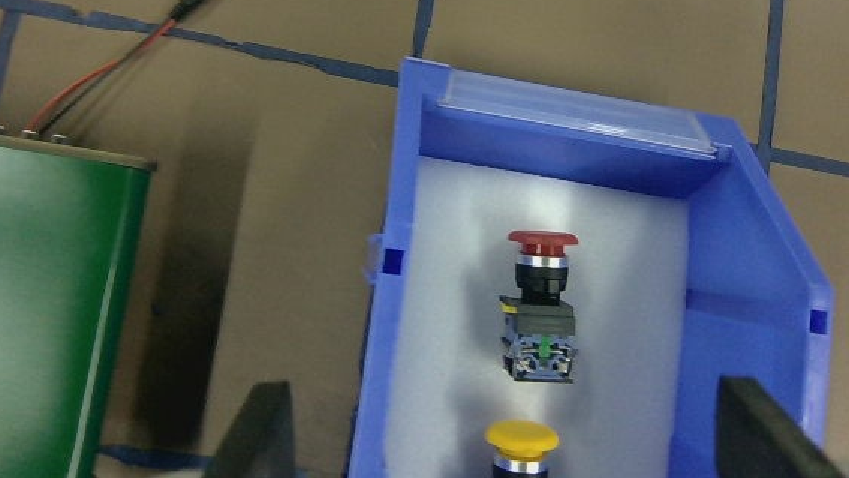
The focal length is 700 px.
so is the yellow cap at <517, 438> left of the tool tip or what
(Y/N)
N
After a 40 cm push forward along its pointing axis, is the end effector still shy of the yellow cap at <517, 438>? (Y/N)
N
